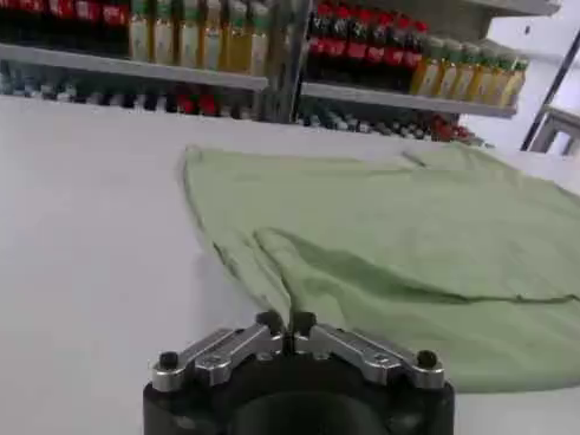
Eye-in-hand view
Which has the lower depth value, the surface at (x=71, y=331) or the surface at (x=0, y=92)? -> The surface at (x=71, y=331).
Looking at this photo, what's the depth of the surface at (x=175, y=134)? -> Around 50.9 centimeters.
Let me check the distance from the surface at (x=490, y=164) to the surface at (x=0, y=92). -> Around 135.3 centimeters.
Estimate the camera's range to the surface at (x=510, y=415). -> Around 22.8 centimeters.
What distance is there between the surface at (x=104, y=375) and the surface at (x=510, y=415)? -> Around 22.6 centimeters.
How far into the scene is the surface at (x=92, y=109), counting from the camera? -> Around 52.7 centimeters.
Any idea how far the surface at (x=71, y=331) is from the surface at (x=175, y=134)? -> Around 34.6 centimeters.
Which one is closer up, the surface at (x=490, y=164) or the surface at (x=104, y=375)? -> The surface at (x=104, y=375).
